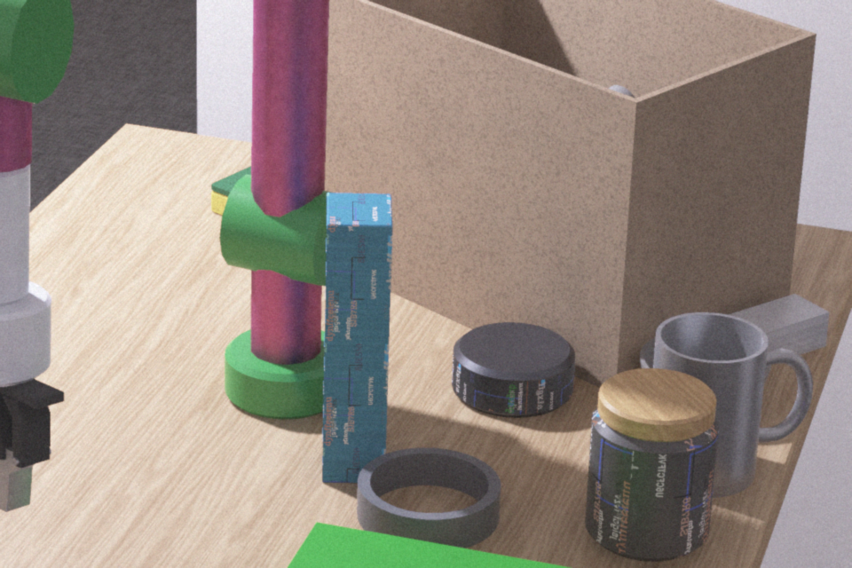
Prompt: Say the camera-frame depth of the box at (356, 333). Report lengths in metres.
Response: 1.69

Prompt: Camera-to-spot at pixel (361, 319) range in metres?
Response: 1.69

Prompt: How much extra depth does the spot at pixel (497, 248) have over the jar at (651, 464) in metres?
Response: 0.28

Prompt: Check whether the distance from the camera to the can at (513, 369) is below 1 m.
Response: no

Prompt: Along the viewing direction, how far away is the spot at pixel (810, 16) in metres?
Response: 2.27

